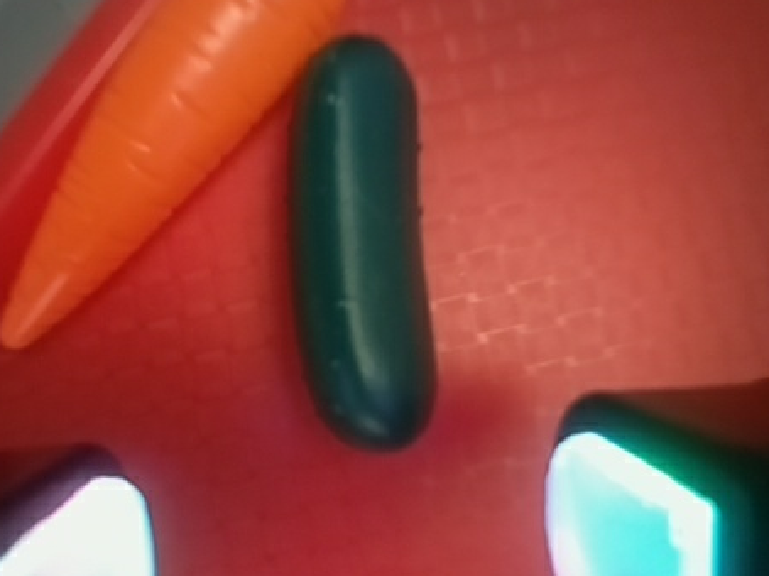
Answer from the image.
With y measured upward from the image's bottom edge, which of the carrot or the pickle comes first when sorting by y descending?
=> The carrot
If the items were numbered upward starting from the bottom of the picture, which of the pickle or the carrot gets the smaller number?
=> The pickle
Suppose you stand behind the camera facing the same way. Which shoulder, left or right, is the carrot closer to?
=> Left
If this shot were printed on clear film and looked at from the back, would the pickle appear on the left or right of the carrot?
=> Left
